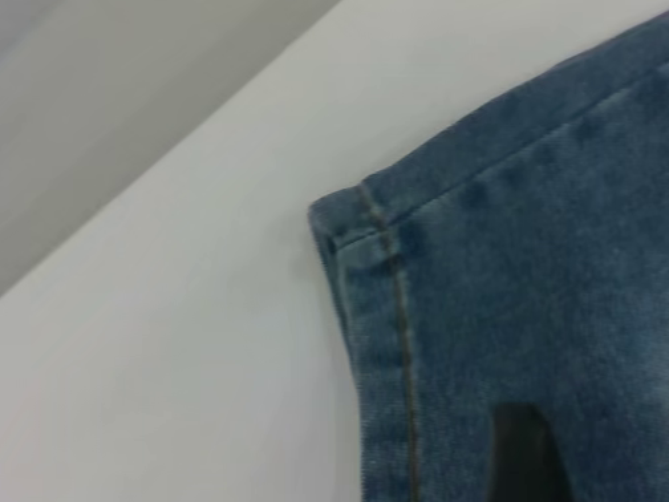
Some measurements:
Question: Say whether the spot at pixel (x=665, y=416) sits closer to the lens than the stitched leg hem at (x=389, y=284) does.
[a] Yes
[b] No
Answer: a

Question: what is distance of the spot at pixel (x=294, y=299) to the camera
[a] 14 cm
[b] 4 cm
[c] 26 cm
[d] 7 cm
Answer: c

Question: What's the depth to the spot at pixel (x=228, y=291)?
[a] 27 cm
[b] 50 cm
Answer: a

